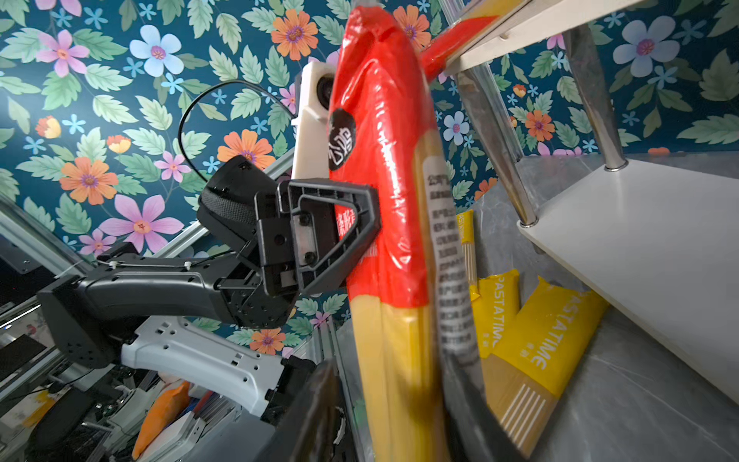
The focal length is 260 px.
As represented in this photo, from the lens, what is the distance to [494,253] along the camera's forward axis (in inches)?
21.55

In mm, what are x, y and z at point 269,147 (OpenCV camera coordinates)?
(-280, -169, 616)

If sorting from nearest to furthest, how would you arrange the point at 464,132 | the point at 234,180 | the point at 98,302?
the point at 234,180
the point at 98,302
the point at 464,132

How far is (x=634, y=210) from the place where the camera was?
353 millimetres

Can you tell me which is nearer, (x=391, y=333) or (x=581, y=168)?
(x=391, y=333)

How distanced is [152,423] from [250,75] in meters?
0.879

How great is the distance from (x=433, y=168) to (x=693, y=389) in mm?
360

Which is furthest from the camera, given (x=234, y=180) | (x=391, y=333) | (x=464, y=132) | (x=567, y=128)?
(x=464, y=132)

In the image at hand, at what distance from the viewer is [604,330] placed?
330 mm

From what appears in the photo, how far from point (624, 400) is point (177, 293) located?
481mm

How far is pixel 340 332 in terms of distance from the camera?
25.98 inches

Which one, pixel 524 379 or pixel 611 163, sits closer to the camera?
pixel 524 379

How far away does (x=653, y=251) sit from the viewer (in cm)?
29.9

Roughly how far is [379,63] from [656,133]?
0.658m

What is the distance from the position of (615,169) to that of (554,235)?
6.13 inches

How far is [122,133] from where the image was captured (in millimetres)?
522

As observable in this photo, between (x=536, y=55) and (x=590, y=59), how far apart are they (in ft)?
0.893

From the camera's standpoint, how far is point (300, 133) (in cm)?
18.1

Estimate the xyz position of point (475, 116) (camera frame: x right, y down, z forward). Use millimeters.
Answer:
(131, -149, 387)

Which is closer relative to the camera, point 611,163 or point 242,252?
point 242,252

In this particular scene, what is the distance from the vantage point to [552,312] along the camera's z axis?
0.356 metres

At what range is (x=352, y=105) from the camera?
12.2 cm

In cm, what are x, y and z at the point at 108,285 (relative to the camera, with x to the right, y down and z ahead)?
(-29.1, 6.1, 27.0)
